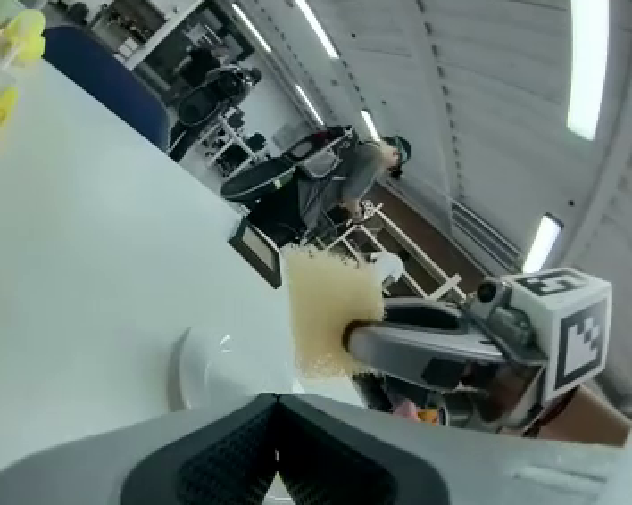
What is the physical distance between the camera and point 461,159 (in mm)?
3527

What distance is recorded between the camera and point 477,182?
11.679 feet

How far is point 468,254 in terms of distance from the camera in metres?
4.424

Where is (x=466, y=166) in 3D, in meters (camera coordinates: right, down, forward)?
(2.117, -1.191, 3.530)

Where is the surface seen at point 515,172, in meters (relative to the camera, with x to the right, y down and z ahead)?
(2.293, -0.920, 2.754)

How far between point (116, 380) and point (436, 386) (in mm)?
188

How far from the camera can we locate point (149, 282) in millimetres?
181

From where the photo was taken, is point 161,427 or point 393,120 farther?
point 393,120

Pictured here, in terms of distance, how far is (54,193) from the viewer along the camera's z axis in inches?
5.54

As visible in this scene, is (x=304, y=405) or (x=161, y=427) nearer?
(x=161, y=427)

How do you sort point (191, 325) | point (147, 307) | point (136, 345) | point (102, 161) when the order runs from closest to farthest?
point (136, 345) → point (147, 307) → point (191, 325) → point (102, 161)

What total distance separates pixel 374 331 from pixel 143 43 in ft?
17.043

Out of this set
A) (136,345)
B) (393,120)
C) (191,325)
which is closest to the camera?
(136,345)

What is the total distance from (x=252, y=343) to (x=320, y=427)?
191mm

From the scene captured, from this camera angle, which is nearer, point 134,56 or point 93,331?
point 93,331

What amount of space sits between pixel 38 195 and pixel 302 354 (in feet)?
0.698

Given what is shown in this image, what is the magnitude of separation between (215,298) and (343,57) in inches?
190.21

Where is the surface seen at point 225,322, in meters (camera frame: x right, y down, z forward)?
(-0.084, 0.066, 0.239)

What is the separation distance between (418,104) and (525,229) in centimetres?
215.7

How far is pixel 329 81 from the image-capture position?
168.67 inches

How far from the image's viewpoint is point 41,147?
0.151 meters

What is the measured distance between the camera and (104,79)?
32.6cm

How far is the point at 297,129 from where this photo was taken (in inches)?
186.84
